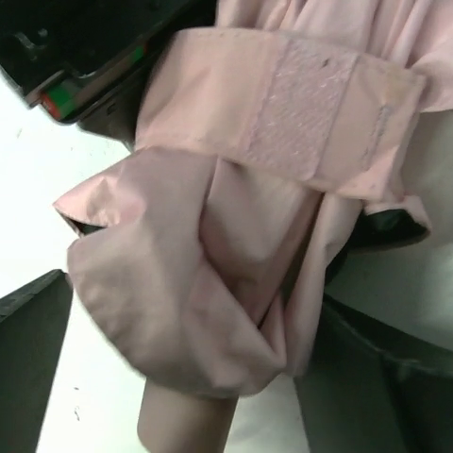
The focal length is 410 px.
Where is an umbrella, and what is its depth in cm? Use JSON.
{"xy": [290, 92], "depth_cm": 8.5}
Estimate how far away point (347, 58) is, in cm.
8.4
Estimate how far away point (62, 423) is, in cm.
27.5
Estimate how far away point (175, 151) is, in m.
0.095
